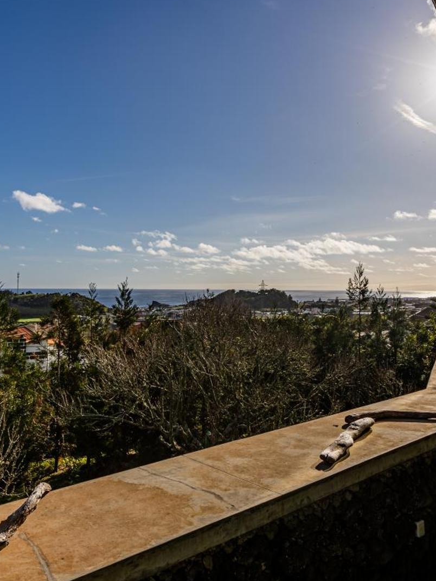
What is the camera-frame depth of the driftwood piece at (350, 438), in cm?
216.8
